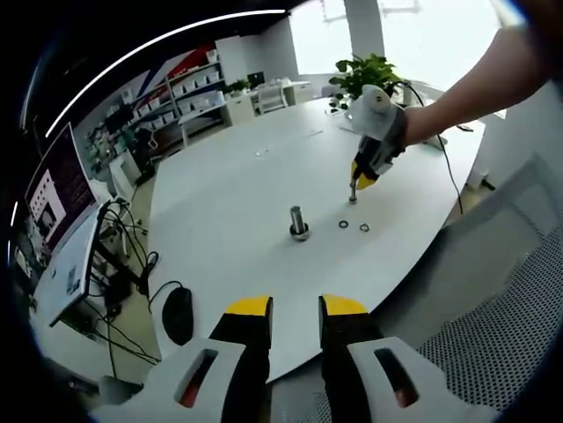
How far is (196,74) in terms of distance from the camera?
3656 mm

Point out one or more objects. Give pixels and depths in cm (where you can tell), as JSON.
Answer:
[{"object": "black mouse", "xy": [178, 315], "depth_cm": 24.1}, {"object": "plant", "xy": [365, 70], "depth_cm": 74.7}, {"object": "monitor", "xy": [62, 198]}, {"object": "steel threaded stud", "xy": [298, 218], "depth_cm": 32.1}, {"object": "white round table", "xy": [229, 185], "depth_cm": 53.6}, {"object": "grey mesh chair", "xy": [493, 344]}]

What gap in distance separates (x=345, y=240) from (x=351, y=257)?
0.039 m

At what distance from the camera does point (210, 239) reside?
1.279 feet

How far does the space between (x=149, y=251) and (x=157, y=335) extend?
245 millimetres

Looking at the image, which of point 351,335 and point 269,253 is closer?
point 351,335

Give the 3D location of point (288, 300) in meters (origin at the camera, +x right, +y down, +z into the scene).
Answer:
(-0.005, 0.136, 0.270)

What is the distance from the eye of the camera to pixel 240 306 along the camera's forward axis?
8.7 cm

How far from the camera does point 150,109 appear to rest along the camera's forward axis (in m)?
3.587

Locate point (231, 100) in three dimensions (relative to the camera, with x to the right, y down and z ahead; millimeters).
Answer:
(-1004, -1876, 2568)

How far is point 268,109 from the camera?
268.6 cm

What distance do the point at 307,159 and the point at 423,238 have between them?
0.408m

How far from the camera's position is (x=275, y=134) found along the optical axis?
784 millimetres

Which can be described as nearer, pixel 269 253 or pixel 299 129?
pixel 269 253

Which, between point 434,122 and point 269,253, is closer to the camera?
point 434,122

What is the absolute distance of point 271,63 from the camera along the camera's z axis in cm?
421.4

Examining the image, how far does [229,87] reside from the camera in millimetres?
2817

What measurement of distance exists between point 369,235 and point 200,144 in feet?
3.277
